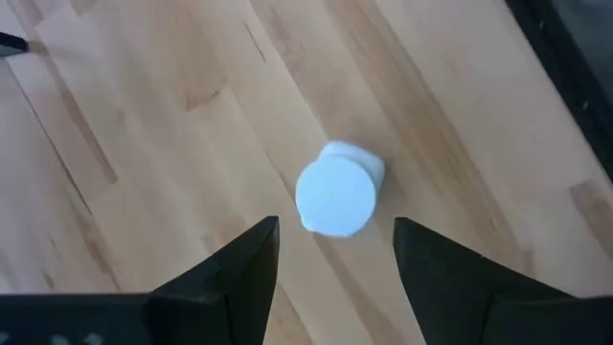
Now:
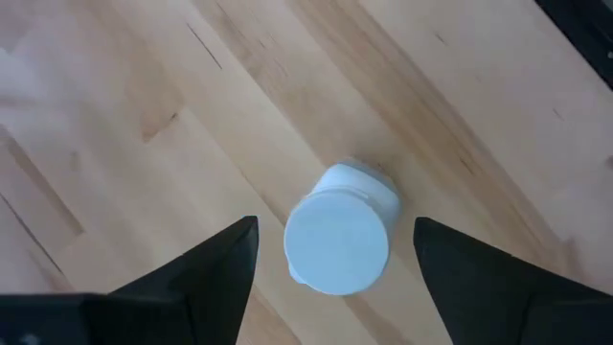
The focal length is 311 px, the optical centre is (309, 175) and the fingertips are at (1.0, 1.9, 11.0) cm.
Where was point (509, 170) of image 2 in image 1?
[488, 180]
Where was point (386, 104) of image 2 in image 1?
[392, 106]
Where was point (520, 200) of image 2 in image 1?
[494, 208]
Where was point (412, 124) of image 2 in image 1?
[411, 125]
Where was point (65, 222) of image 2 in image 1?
[101, 169]
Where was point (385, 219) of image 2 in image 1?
[375, 182]
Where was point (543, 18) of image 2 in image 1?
[535, 63]
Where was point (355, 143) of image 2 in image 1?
[362, 135]
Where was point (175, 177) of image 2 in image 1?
[207, 147]
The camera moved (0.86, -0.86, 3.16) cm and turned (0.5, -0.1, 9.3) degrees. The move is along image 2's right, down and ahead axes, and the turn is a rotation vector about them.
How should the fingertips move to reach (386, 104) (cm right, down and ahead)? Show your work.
Match in image 1: (392, 106)
Lens distortion: small
Without the rotation = (392, 106) rotated by (-0.5, 0.1, -9.3) degrees = (380, 96)
Parallax in y = 96 - 104 = -8 px, too small to triangulate
Depth ≈ 16.0 cm
Right of the camera = (x - centre x) · depth / focal length = (386 - 309) · 16.0 / 311 = 4.0 cm
Down from the camera = (y - centre y) · depth / focal length = (104 - 175) · 16.0 / 311 = -3.7 cm
Offset = (right, down, depth) - fingertips = (4.0, -3.7, 16.0) - (1.0, 1.9, 11.0) = (3.0, -5.6, 5.0) cm
If I closed now, would that point be between the fingertips? no
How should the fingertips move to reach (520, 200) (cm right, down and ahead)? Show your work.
Match in image 1: (494, 208)
Lens distortion: small
Without the rotation = (494, 208) rotated by (-0.5, 0.1, -9.3) degrees = (498, 180)
Parallax in x = 498 - 520 = -22 px
Pixels from centre = 498 - 309 = 189 px
Depth = (focal length · move right - pixels from centre · move ahead) / parallax = (311 · 0.86 - 189 · 3.16) / (-22) = (267.46 - 597.24) / (-22) = -329.78 / (-22) = 15.0 cm
Right of the camera = (x - centre x) · depth / focal length = (520 - 309) · 15.0 / 311 = 10.2 cm
Down from the camera = (y - centre y) · depth / focal length = (200 - 175) · 15.0 / 311 = 1.2 cm
Offset = (right, down, depth) - fingertips = (10.2, 1.2, 15.0) - (1.0, 1.9, 11.0) = (9.2, -0.7, 4.0) cm
If I closed now, would that point be between the fingertips? no
